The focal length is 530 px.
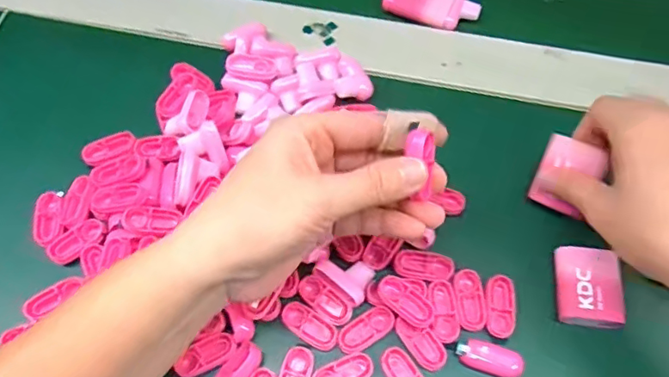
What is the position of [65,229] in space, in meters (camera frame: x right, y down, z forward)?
(-0.162, 0.025, 0.320)

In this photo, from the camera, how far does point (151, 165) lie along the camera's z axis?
33.1cm

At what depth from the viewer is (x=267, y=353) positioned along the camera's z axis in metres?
0.304

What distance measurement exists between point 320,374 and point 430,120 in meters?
0.146

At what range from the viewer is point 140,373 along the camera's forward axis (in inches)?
9.38

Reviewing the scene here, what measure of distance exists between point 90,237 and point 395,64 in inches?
9.23

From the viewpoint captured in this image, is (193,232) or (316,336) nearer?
(193,232)

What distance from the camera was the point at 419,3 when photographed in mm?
402

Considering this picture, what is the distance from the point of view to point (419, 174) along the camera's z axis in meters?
0.242

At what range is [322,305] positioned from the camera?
0.301 meters

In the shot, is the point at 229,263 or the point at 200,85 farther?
the point at 200,85

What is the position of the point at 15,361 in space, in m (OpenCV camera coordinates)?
(-0.133, 0.072, 0.221)

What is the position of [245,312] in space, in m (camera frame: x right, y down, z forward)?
(-0.048, 0.067, 0.289)

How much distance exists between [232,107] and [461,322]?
19.2 centimetres

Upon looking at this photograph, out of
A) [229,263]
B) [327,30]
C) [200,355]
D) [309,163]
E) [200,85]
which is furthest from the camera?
[327,30]

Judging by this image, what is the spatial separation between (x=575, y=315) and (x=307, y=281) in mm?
150

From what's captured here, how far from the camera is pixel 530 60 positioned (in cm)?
38.2

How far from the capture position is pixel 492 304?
0.301 m

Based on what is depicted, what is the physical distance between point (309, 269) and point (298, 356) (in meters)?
0.049

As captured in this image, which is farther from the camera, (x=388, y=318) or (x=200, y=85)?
(x=200, y=85)

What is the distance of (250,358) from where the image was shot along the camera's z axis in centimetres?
28.8

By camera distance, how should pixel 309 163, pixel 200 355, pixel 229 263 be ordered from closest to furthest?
1. pixel 229 263
2. pixel 309 163
3. pixel 200 355

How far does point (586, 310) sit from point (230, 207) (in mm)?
203
